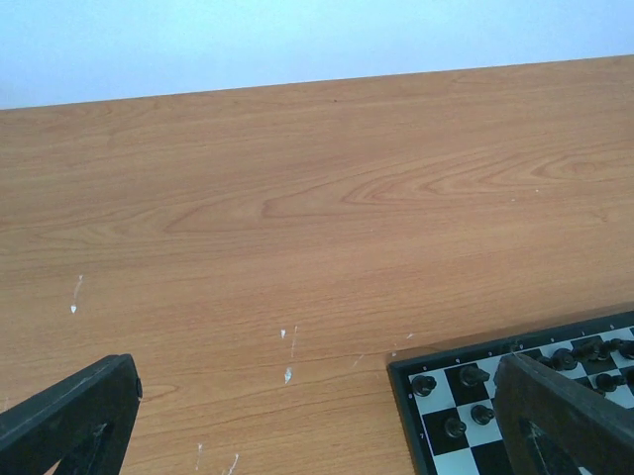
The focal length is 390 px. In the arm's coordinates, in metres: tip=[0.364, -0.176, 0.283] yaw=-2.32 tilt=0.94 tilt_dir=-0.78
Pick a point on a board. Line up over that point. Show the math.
Board: at (476, 452)
Going straight down, the gripper lands at: (301, 432)
Offset right in the picture ≈ 0.144 m
Offset up in the picture ≈ -0.015 m
Picture right, in the arm's axes = (cos(yaw), sin(yaw)) = (cos(-2.32), sin(-2.32)) = (-0.681, -0.732)
Picture up, in the arm's axes = (-sin(yaw), cos(yaw)) = (0.732, -0.681)
Move = offset right × picture right + offset up × picture up = 0.144 × (-0.681, -0.732) + (-0.015) × (0.732, -0.681) = (-0.109, -0.095) m
New position = tip + move = (0.364, -0.176) + (-0.109, -0.095) = (0.255, -0.271) m
Length of the move = √((-0.109)² + (-0.095)²) = 0.145 m
Lined up to begin with (within 0.02 m)? 0.145 ≥ 0.02, so no
